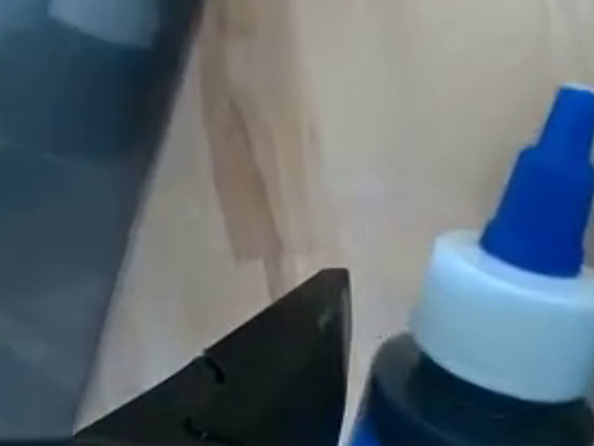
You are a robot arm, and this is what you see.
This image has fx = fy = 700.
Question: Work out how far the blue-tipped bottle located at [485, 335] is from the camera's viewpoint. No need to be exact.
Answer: 87 mm.

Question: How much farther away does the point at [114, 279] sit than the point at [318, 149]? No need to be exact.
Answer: 26 mm.

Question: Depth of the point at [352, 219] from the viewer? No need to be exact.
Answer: 127 mm.

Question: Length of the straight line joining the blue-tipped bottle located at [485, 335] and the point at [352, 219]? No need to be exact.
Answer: 45 mm.

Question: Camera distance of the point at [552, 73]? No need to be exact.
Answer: 105 mm.

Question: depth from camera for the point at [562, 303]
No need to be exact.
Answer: 84 mm.

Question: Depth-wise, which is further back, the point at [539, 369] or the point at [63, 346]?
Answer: The point at [63, 346].

